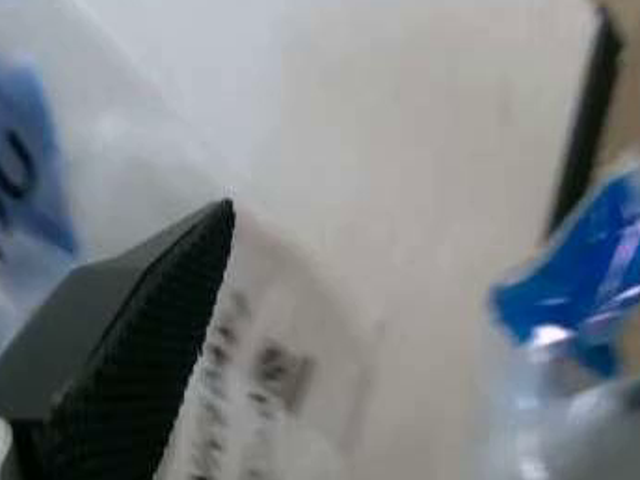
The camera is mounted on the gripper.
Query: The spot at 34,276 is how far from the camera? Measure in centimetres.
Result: About 35.9 cm.
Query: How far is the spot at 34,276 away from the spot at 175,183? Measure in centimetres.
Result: roughly 9.3 cm
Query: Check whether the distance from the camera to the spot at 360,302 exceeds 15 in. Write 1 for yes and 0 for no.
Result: 1
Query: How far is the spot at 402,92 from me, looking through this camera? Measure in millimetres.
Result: I'd say 524 mm.
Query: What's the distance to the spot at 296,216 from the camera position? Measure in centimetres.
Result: I'd estimate 46.7 cm.
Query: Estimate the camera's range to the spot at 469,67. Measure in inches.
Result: About 22.5 in from the camera.
